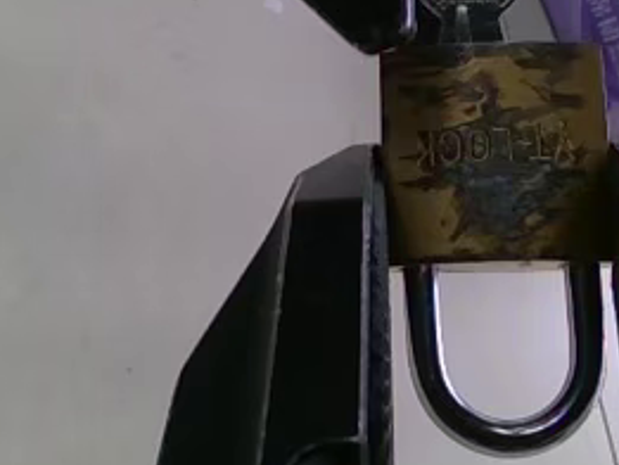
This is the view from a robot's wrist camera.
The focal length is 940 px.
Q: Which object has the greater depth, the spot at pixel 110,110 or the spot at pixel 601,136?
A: The spot at pixel 110,110.
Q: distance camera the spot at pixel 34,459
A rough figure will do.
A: About 0.18 m.
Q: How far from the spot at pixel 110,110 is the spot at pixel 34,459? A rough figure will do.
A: About 0.07 m.
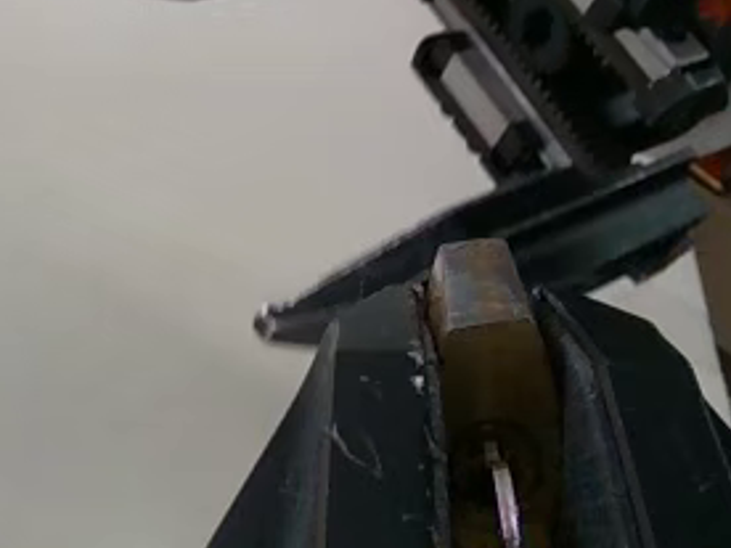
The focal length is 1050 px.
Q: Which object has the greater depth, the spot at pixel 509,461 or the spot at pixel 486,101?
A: The spot at pixel 486,101.
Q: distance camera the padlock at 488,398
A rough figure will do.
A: About 0.09 m.
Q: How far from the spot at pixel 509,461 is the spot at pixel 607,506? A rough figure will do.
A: About 0.02 m.
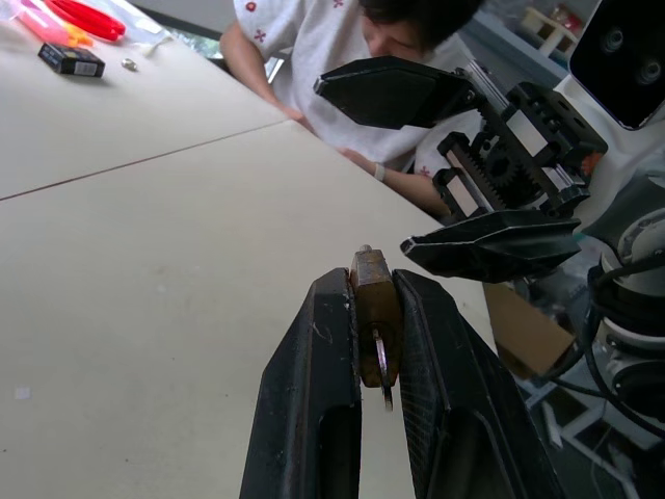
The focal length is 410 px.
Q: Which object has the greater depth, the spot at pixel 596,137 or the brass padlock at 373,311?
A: The spot at pixel 596,137.
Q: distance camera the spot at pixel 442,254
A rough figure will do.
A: About 0.12 m.
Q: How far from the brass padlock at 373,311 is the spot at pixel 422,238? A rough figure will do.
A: About 0.04 m.
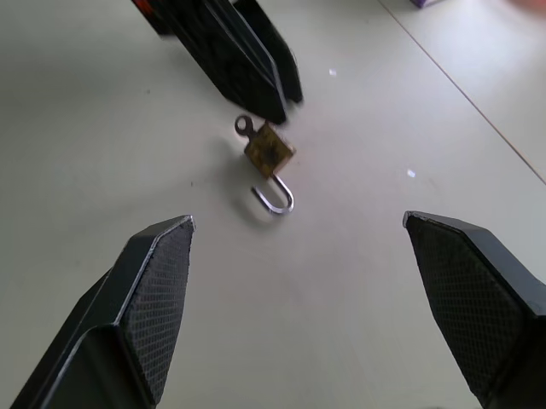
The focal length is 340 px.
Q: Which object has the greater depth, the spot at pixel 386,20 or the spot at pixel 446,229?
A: The spot at pixel 386,20.
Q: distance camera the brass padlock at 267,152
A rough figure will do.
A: About 0.19 m.
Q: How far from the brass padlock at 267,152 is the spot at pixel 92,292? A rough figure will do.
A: About 0.14 m.
